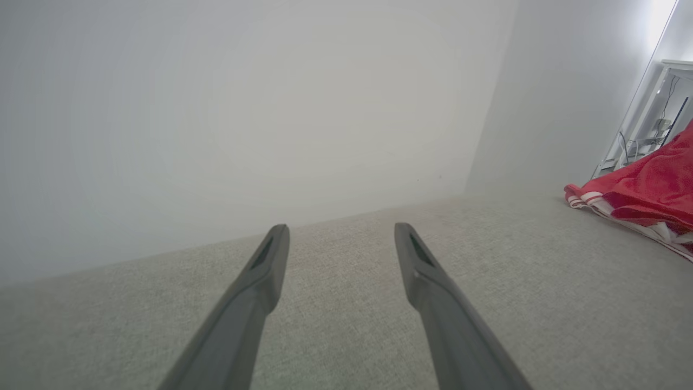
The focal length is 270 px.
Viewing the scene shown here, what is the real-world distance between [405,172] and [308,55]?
0.908 ft

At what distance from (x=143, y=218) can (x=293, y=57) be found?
0.913 feet

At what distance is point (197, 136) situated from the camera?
326 millimetres

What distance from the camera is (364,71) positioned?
0.399 metres

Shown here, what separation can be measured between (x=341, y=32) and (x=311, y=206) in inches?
10.31

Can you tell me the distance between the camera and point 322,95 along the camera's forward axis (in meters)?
0.384

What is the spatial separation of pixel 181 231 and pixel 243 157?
130 mm

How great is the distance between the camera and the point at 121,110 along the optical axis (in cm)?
27.9

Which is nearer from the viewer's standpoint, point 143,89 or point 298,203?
point 143,89

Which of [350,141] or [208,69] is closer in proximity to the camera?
[208,69]

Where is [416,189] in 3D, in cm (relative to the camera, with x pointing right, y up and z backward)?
(15.0, -0.5, -55.0)

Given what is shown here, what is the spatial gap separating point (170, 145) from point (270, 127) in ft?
0.401

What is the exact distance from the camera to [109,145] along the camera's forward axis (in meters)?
0.287

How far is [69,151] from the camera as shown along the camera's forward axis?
27.0 centimetres

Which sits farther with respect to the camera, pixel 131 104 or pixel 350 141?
pixel 350 141

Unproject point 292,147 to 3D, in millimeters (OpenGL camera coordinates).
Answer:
(-75, 60, -394)

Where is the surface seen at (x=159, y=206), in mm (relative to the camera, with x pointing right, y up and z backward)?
(-233, -23, -336)

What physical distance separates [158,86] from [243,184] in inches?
6.02

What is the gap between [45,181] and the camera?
0.269 meters

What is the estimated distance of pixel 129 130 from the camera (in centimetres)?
29.0

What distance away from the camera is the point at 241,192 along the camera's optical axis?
0.382 metres
